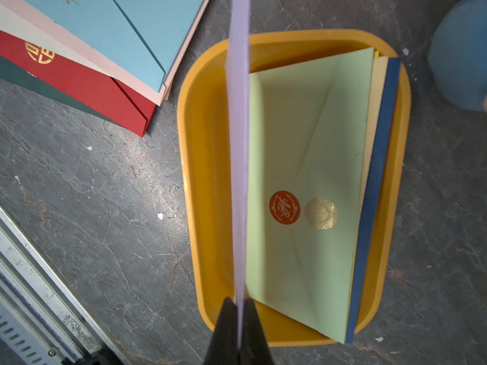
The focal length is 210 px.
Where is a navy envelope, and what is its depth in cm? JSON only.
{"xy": [378, 162], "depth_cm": 15.0}
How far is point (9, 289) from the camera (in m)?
0.26
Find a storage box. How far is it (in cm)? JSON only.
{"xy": [189, 162], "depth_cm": 16.0}
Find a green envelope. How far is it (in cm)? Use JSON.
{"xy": [303, 162], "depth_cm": 16.9}
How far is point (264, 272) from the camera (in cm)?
21.8
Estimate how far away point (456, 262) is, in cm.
25.1
